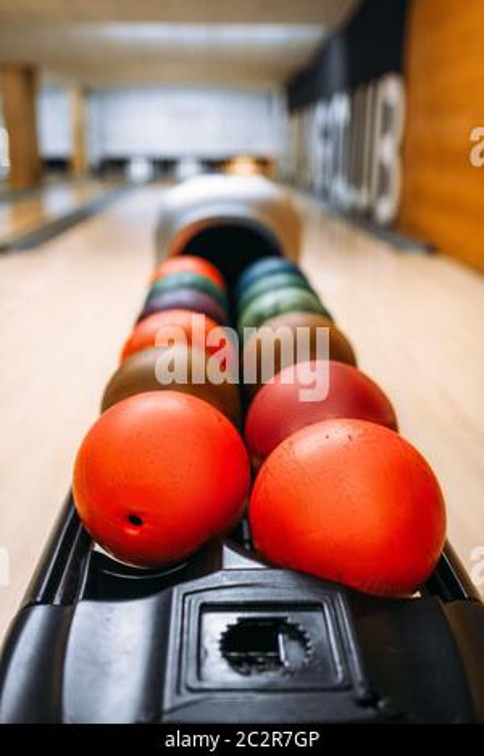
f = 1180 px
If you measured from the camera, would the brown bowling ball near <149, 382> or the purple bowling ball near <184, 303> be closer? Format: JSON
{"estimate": "brown bowling ball"}
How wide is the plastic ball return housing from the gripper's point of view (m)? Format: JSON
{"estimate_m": 0.42}
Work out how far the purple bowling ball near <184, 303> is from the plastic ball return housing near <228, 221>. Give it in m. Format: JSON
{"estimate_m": 0.76}
